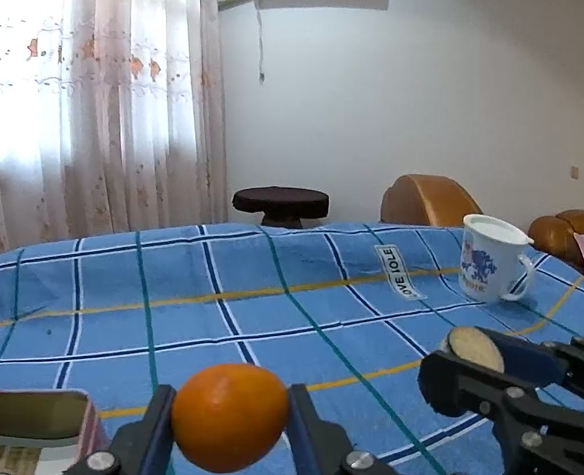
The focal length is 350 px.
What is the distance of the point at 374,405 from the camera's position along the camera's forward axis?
0.737ft

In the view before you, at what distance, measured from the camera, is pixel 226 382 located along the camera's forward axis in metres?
0.09

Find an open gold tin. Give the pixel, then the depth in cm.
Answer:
(1,402), 13.6 cm

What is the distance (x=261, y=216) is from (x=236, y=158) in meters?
0.52

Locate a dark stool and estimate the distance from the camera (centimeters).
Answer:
(279, 204), 205.8 centimeters

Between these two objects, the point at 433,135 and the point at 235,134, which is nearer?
the point at 433,135

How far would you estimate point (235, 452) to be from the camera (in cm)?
8.4

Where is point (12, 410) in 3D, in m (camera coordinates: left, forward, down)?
(0.165, 0.140, 0.097)

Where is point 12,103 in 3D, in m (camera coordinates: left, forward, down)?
(0.879, 0.833, -0.511)

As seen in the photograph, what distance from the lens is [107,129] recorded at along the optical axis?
1.29 metres

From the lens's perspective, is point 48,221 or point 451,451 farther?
point 48,221

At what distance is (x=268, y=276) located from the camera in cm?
39.4

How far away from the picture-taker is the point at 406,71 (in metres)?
2.23

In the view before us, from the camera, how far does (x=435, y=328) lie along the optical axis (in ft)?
1.11

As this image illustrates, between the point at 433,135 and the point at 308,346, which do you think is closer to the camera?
the point at 308,346

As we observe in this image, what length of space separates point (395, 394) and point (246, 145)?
246.0 centimetres

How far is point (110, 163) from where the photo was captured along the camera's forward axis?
52.97 inches

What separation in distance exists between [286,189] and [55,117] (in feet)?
5.14

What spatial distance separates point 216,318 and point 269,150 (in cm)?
231.5
